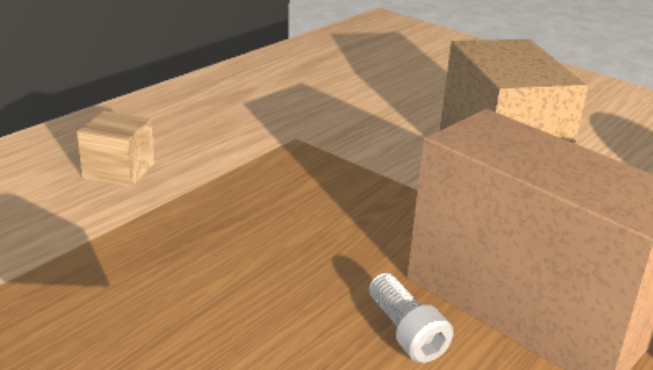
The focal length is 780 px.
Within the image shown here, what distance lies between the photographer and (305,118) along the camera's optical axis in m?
0.60

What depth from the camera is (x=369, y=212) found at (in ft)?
1.61

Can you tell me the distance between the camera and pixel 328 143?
1.868 feet

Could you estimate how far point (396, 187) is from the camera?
51.9 centimetres

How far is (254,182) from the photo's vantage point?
51.6cm

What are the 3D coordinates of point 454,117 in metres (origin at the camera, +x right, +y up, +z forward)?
(0.093, 0.050, 0.562)

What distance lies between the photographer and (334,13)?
2725 mm

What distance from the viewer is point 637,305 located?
13.30 inches

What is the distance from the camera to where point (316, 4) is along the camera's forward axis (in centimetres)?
281.1

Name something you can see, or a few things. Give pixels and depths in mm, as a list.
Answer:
- bolt [413, 320]: 368 mm
- box [549, 243]: 355 mm

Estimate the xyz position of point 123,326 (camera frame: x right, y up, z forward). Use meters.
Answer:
(-0.099, -0.069, 0.391)
